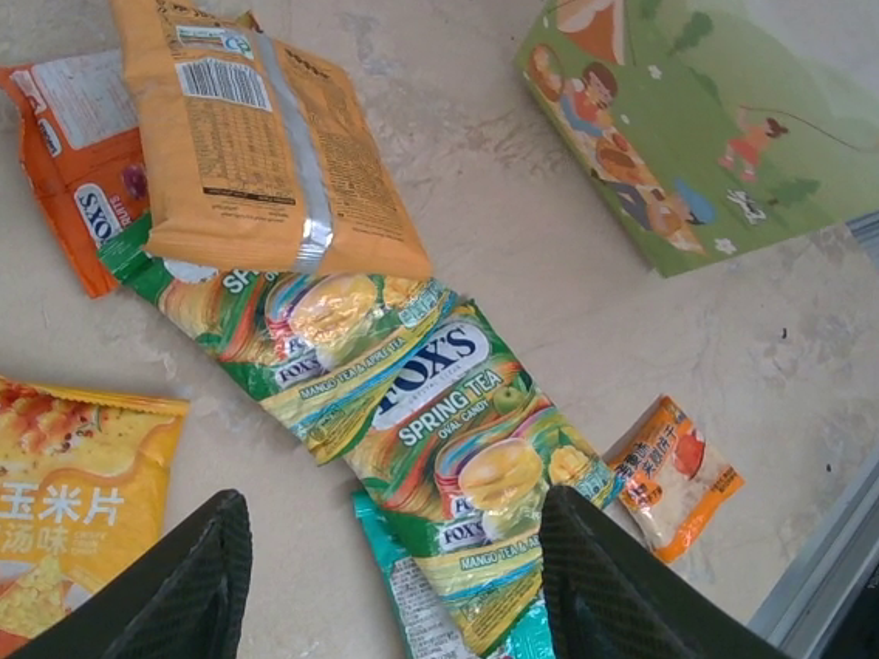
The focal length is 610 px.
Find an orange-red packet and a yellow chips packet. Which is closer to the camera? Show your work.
Orange-red packet: at (677, 478), depth ≈ 40.8 cm
Yellow chips packet: at (33, 483), depth ≈ 27.1 cm
Compare the depths: 27.1 < 40.8
Closer to the camera: yellow chips packet
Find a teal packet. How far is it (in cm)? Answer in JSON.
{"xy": [440, 656], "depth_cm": 30.1}
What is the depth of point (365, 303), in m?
0.339
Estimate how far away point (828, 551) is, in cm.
45.8
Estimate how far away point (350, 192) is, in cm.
31.5
